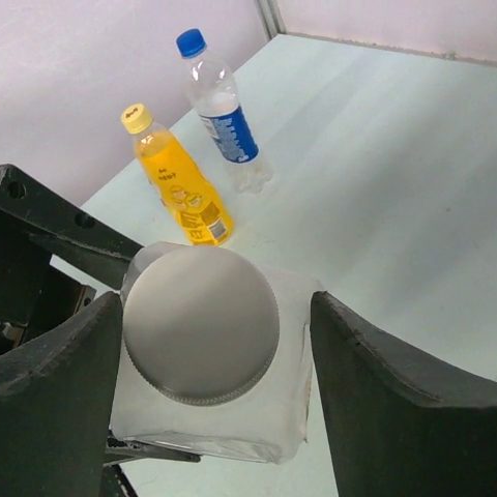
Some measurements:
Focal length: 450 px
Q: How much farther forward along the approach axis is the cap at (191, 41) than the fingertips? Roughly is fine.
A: 16 in
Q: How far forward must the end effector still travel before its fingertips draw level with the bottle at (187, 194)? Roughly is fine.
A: 12 in
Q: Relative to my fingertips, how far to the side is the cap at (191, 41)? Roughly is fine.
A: 1 in to the left
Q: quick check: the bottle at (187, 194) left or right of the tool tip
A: Left
